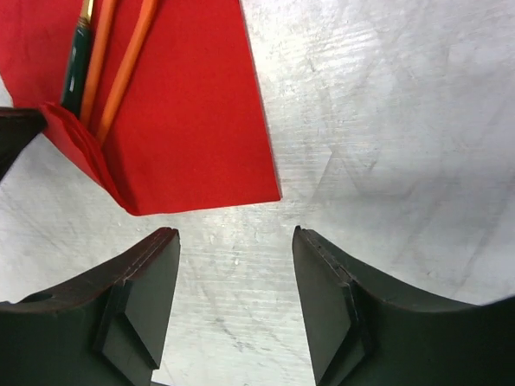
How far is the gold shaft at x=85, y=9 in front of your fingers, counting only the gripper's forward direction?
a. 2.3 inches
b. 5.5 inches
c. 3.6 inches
b
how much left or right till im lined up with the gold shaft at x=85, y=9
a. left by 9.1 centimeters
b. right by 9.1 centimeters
a
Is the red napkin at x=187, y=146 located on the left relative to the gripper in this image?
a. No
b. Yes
b
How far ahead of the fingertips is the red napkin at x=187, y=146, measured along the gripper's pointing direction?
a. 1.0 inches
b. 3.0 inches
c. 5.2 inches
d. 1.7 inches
b
